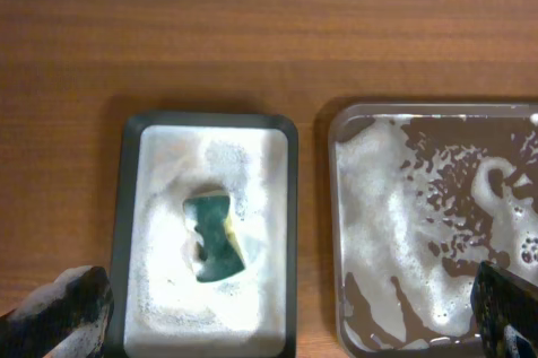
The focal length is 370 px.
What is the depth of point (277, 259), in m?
0.413
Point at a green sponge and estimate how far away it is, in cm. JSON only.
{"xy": [219, 251], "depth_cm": 38.3}
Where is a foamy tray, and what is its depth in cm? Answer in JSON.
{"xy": [192, 154], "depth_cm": 42.5}
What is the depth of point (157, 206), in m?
0.411
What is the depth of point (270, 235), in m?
0.417
